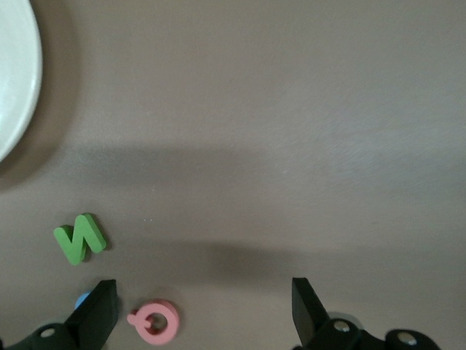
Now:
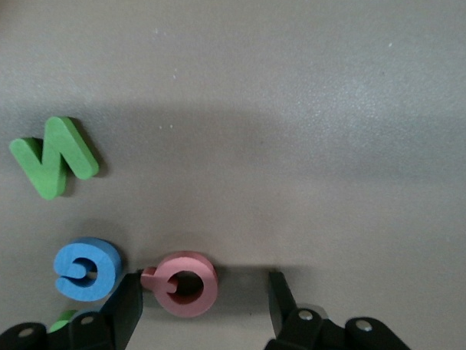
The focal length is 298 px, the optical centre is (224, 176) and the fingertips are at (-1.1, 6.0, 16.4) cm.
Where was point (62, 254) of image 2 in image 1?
[80, 299]
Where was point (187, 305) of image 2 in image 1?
[157, 336]
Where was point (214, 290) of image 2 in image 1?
[175, 327]
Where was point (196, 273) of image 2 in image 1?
[163, 315]
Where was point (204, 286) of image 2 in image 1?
[168, 324]
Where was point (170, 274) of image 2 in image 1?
[146, 314]
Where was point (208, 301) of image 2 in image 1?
[171, 334]
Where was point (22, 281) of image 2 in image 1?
[53, 316]
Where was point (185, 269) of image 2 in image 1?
[156, 311]
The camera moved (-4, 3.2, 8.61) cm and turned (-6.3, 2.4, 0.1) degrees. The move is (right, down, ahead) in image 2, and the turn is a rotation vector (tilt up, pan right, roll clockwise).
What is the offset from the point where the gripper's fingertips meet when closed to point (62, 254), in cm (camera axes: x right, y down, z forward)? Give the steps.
In image 1: (80, 299)
Lens distortion: small, but the shift is too small to rely on once the turn is undone
Depth by eye ≈ 14.5 cm
Right of the camera = (x - centre x) × depth / focal length = (62 - 224) × 14.5 / 298 = -7.9 cm
Down from the camera = (y - centre y) × depth / focal length = (254 - 176) × 14.5 / 298 = 3.8 cm
Offset = (right, down, depth) - fingertips = (-7.9, 3.8, 14.5) - (-1.1, 6.0, 16.4) = (-6.8, -2.2, -1.9) cm
Between the fingers? no
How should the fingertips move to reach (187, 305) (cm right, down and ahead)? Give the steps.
In image 1: (157, 336)
Lens distortion: small
Without the rotation = (157, 336) rotated by (6.3, -2.4, -0.1) degrees = (148, 297)
Shift in x = 148 - 187 = -39 px
Pixels from centre = 148 - 224 = -76 px
Depth = (focal length × move right - pixels from centre × move ahead) / shift = (298 × (-4) - (-76) × 8.61) / (-39) = (-1192 - (-654.36)) / (-39) = -537.64 / (-39) = 13.8 cm
Right of the camera = (x - centre x) × depth / focal length = (187 - 224) × 13.8 / 298 = -1.7 cm
Down from the camera = (y - centre y) × depth / focal length = (305 - 176) × 13.8 / 298 = 6.0 cm
Offset = (right, down, depth) - fingertips = (-1.7, 6.0, 13.8) - (-1.1, 6.0, 16.4) = (-0.6, 0.0, -2.6) cm
Between the fingers? maybe
